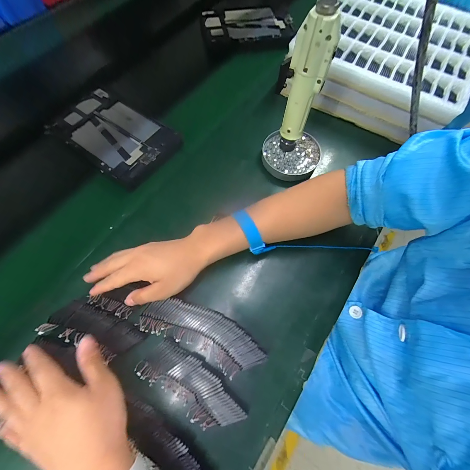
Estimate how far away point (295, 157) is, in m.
0.44
